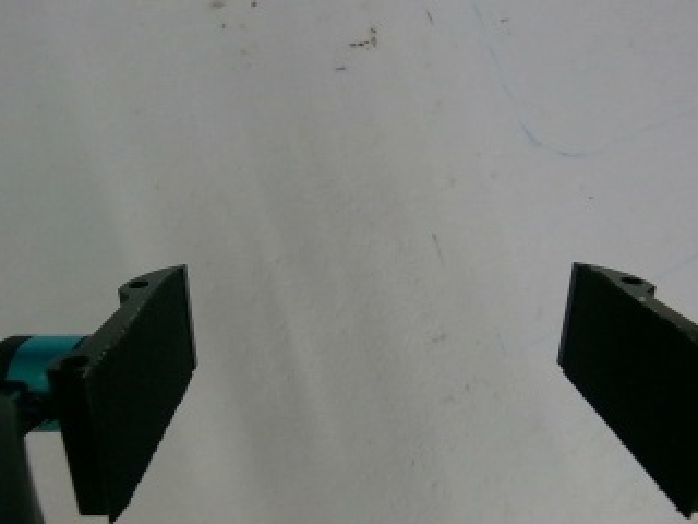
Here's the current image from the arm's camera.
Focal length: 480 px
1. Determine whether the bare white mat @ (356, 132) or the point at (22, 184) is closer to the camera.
That would be the point at (22, 184).
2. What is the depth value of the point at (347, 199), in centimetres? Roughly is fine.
Maybe 21 cm.
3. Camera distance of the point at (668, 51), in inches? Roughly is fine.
Estimated at 10 in.
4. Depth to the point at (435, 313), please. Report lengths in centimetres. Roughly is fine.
About 22 cm.
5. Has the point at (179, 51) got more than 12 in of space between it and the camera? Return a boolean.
false
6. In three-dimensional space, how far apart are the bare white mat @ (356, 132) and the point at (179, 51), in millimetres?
Close to 80 mm.
